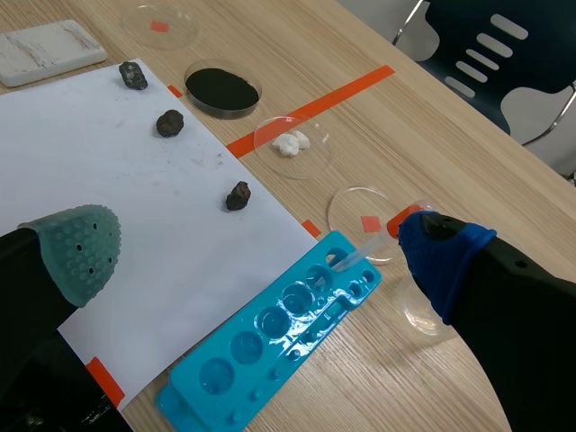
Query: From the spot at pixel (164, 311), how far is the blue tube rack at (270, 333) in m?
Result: 0.098
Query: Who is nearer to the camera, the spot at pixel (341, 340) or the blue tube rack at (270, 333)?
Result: blue tube rack at (270, 333)
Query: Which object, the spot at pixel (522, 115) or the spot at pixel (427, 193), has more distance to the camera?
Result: spot at pixel (522, 115)
